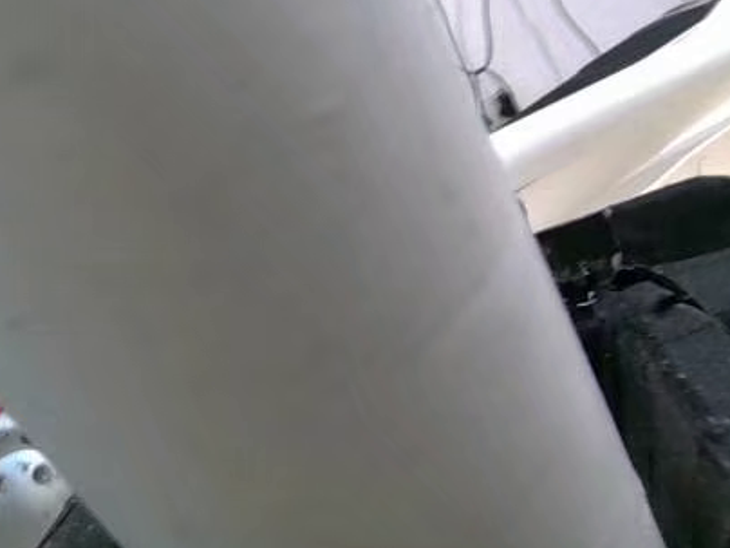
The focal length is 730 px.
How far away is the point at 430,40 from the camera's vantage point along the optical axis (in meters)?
0.051

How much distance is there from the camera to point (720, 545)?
6.0cm

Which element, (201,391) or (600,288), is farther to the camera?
(600,288)

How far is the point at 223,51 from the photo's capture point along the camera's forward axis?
42mm

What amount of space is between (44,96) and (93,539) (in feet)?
0.144

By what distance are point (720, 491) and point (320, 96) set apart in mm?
44

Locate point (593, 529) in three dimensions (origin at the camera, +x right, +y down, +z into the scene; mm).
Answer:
(17, 19, 56)

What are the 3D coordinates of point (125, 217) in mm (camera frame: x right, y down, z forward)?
(-14, -3, 43)

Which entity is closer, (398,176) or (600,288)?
(398,176)

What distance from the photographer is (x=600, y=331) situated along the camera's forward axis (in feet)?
0.272

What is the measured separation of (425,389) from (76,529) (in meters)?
0.040

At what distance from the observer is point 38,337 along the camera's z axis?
0.048 metres

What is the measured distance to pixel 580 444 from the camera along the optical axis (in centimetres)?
5.6

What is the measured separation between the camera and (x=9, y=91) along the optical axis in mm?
40

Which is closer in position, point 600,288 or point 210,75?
point 210,75

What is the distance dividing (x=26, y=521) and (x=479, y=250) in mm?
185

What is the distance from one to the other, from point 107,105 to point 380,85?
1.7 cm

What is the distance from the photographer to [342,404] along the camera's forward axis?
5.0 centimetres

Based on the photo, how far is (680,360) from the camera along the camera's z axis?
0.069 m

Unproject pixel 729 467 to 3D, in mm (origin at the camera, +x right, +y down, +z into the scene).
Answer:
(29, 15, 59)
